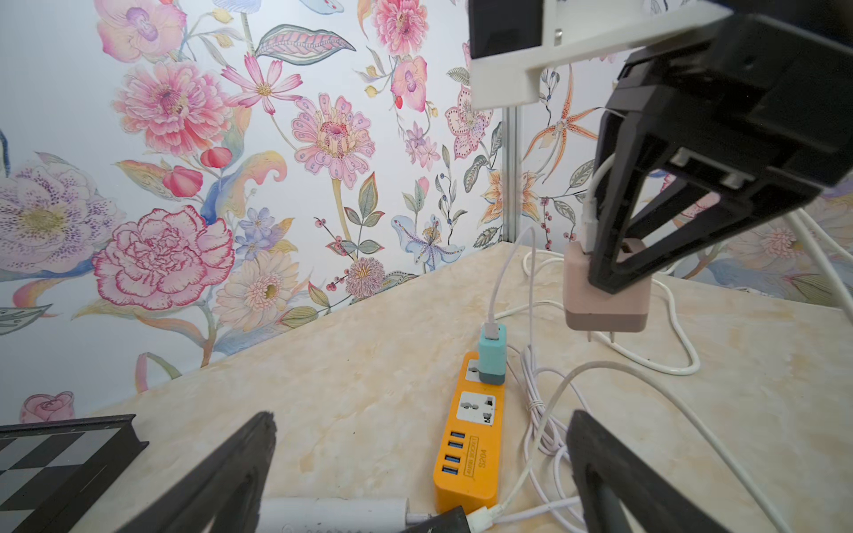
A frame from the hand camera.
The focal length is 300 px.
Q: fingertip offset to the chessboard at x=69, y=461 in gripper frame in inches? The end effector reaches the chessboard with its fingertips after moving 12.3 inches to the left, 7.2 inches down and 3.9 inches forward.
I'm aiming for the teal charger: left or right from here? Measured against the claw, the teal charger lies right.
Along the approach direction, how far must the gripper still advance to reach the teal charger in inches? Along the tool axis, the teal charger sits beyond the tool tip by 6.5 inches.
